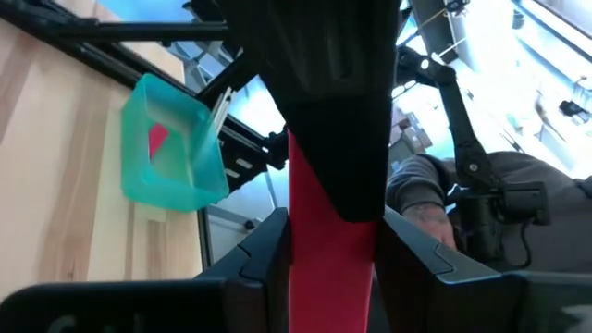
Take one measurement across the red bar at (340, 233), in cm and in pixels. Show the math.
Real size ≈ 2.6 cm
Opposite edges: (291, 233), (375, 233)
Apparent size = 375 - 291 = 84 px
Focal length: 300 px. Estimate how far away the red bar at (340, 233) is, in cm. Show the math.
Depth = focal length * real size / apparent size = 300 * 2.6 / 84 = 9.3 cm
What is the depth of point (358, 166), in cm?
7.6
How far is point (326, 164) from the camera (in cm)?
7.7
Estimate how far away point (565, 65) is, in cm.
306.2
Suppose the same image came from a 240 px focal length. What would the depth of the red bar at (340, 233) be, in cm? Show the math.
Depth = focal length * real size / apparent size = 240 * 2.6 / 84 = 7.4 cm
